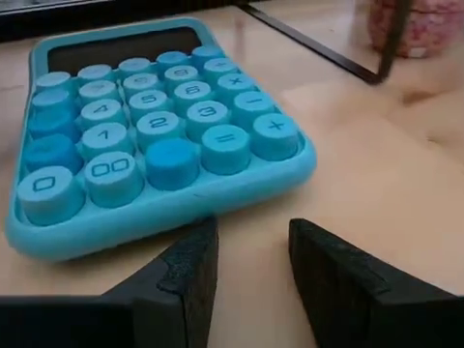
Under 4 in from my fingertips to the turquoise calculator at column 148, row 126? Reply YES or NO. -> YES
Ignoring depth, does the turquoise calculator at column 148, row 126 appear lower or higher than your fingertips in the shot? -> higher
